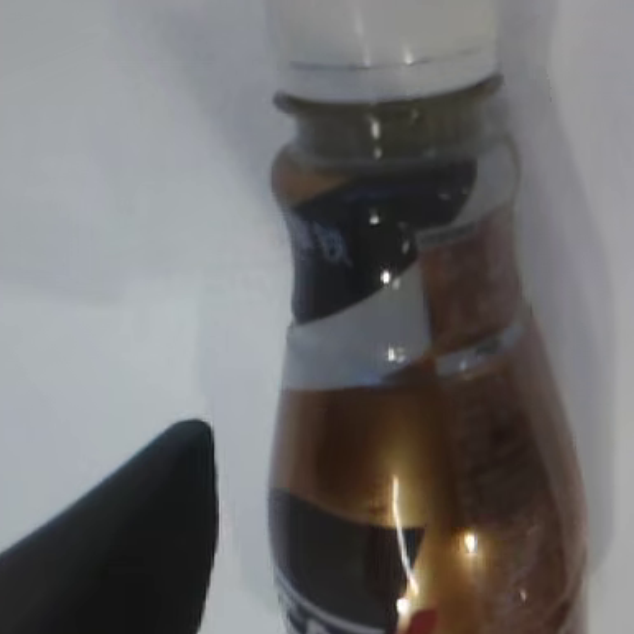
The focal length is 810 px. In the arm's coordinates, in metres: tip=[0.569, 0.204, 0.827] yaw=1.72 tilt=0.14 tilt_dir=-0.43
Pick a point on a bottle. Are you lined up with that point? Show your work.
Bottle: at (410, 387)
Spot straight below the gripper: (441, 476)
Error right in the picture ~ -0.005 m
Error up in the picture ~ 0.013 m
Picture right, in the arm's axes = (cos(yaw), sin(yaw)) = (cos(1.72), sin(1.72)) = (-0.149, 0.989)
Picture up, in the arm's axes = (-sin(yaw), cos(yaw)) = (-0.989, -0.149)
Move = error right * picture right + error up * picture up = -0.005 * (-0.149, 0.989) + 0.013 * (-0.989, -0.149) = (-0.012, -0.007) m
New position = tip + move = (0.569, 0.204) + (-0.012, -0.007) = (0.557, 0.197) m
Distance to move = sqrt((-0.012)**2 + (-0.007)**2) = 0.014 m
Lined up (within 0.02 m)? 0.014 < 0.02, so yes
